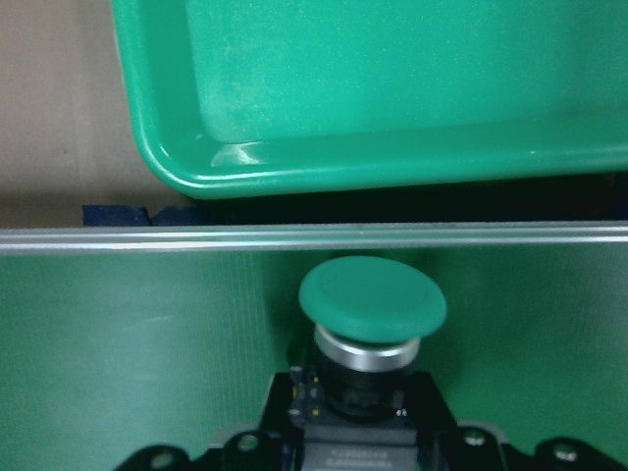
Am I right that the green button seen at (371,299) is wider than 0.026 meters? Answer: Yes
